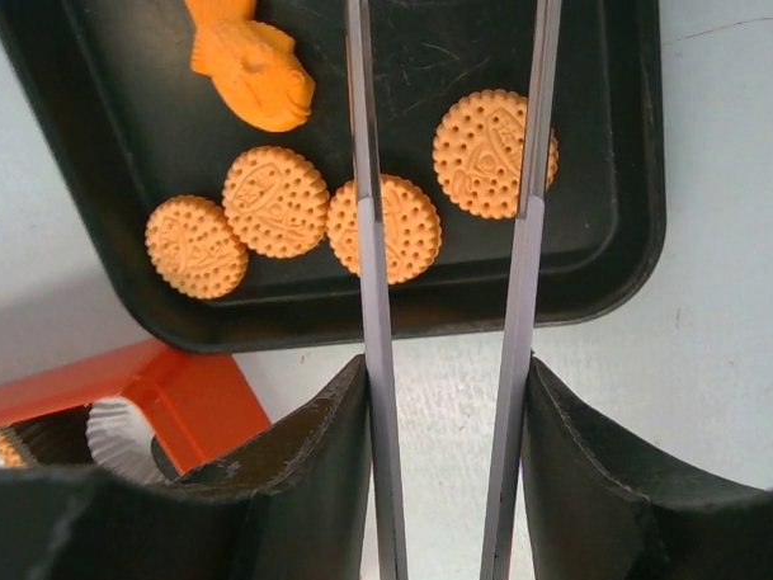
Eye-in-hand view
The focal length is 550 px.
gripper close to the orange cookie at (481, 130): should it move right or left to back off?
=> Left
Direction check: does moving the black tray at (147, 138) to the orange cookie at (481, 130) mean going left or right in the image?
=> Right
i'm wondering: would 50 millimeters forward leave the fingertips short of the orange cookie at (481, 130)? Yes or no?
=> Yes
